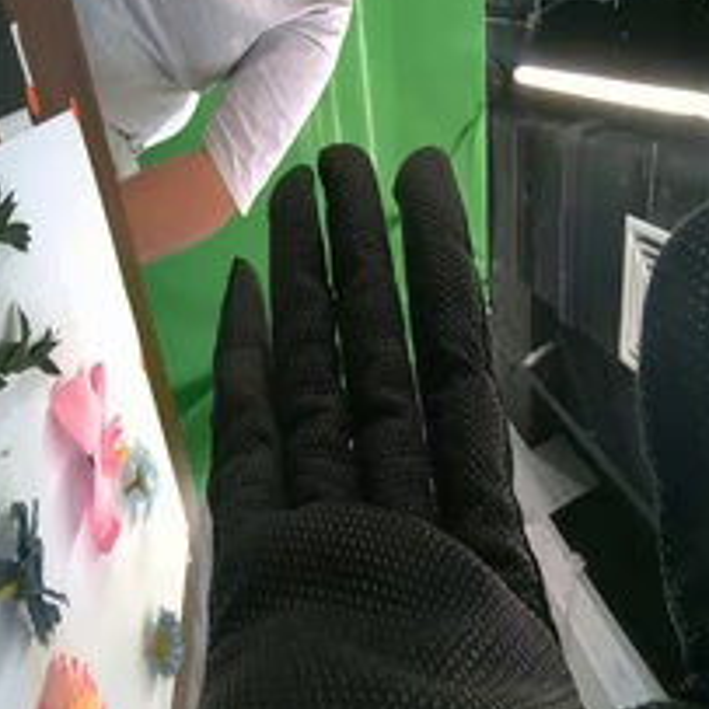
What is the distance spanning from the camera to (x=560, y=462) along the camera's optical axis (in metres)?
3.473

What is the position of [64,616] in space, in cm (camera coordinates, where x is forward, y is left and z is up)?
(24.5, 17.9, -9.1)

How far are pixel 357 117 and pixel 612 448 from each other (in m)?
2.269

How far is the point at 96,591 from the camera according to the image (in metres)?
0.279

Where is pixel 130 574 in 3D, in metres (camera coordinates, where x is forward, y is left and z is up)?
(0.329, 0.185, -0.103)

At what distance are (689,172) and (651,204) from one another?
0.609 ft

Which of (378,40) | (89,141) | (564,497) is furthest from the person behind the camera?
(564,497)

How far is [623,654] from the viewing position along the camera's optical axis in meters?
2.459

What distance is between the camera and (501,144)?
2.933m

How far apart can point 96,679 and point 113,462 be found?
0.268 ft

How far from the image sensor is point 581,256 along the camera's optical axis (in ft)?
7.648

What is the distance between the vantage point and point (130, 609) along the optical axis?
32.1cm

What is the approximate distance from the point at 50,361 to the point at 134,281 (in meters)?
0.178

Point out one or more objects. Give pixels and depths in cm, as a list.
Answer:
- pink flower (89, 445): 27.3 cm

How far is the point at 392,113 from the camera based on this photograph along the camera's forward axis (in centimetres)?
153.1

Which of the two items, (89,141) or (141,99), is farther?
(141,99)

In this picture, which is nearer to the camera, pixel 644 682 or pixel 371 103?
pixel 371 103

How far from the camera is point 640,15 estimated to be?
1.900 m
